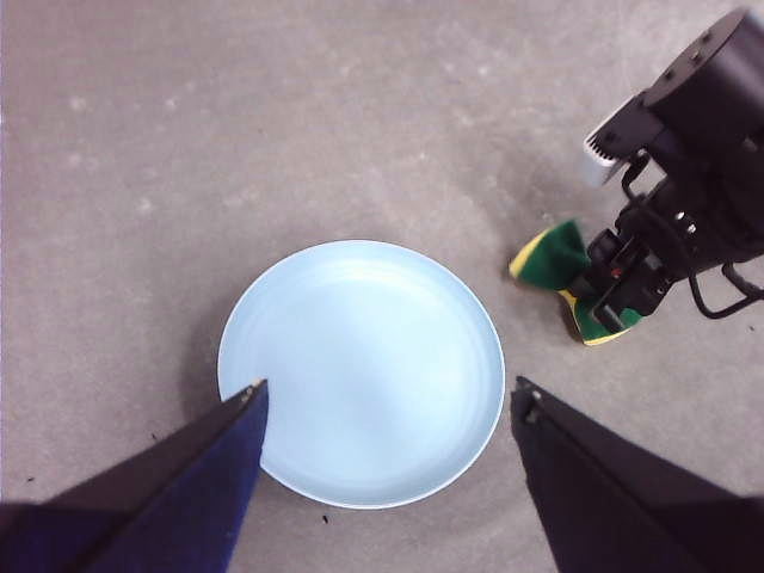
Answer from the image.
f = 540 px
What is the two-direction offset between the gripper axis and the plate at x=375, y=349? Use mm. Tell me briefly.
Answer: Go 12 mm left and 116 mm down.
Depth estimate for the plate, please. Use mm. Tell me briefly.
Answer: The camera is separated from the plate by 411 mm.
